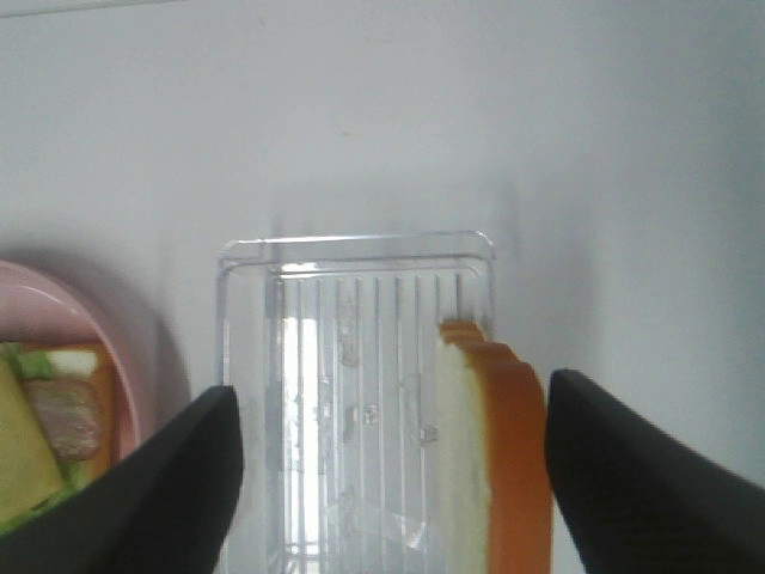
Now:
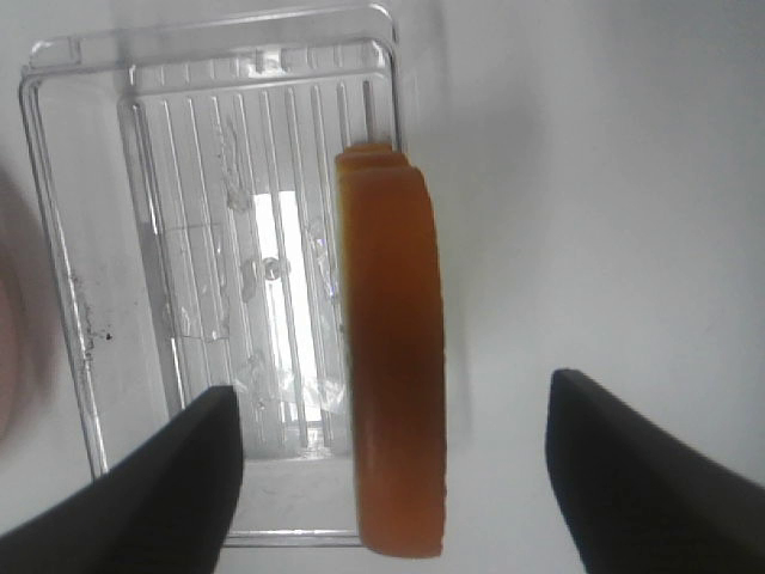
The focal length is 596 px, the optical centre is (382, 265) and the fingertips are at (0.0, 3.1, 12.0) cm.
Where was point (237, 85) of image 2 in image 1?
[358, 271]
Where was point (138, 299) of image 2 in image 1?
[258, 435]
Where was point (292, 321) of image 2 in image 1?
[382, 462]
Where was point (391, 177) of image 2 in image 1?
[511, 369]
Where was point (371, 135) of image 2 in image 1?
[458, 313]
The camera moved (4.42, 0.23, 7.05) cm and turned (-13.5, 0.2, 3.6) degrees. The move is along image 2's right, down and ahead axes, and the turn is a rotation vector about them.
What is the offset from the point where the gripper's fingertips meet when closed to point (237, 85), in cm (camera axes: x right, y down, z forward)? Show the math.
Match in image 1: (358, 271)
Lens distortion: small
With the camera's turn undone = (358, 271) rotated by (13.5, -0.2, -3.6) degrees = (351, 130)
Parallax in x = 351 - 237 = 114 px
Pixels from centre = 351 - 382 = -31 px
Depth = (focal length * move right - pixels from centre * move ahead) / parallax = (596 * 4.42 - (-31) * 7.05) / 114 = (2634.32 - (-218.55)) / 114 = 2852.87 / 114 = 25.0 cm
Right of the camera = (x - centre x) * depth / focal length = (237 - 382) * 25.0 / 596 = -6.1 cm
Down from the camera = (y - centre y) * depth / focal length = (85 - 265) * 25.0 / 596 = -7.6 cm
Offset = (right, down, depth) - fingertips = (-6.1, -7.6, 25.0) - (0.0, 3.1, 12.0) = (-6.1, -10.7, 13.0) cm
If I closed now, would that point be between the fingertips? no
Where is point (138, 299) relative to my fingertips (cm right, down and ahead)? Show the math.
Match in image 1: (258, 435)
Lens distortion: small
With the camera's turn undone = (258, 435) rotated by (13.5, -0.2, -3.6) degrees = (267, 297)
Parallax in x = 267 - 138 = 129 px
Pixels from centre = 267 - 382 = -115 px
Depth = (focal length * move right - pixels from centre * move ahead) / parallax = (596 * 4.42 - (-115) * 7.05) / 129 = (2634.32 - (-810.75)) / 129 = 3445.07 / 129 = 26.7 cm
Right of the camera = (x - centre x) * depth / focal length = (138 - 382) * 26.7 / 596 = -10.9 cm
Down from the camera = (y - centre y) * depth / focal length = (299 - 265) * 26.7 / 596 = 1.5 cm
Offset = (right, down, depth) - fingertips = (-10.9, 1.5, 26.7) - (0.0, 3.1, 12.0) = (-10.9, -1.6, 14.7) cm
If I closed now, would that point be between the fingertips? no
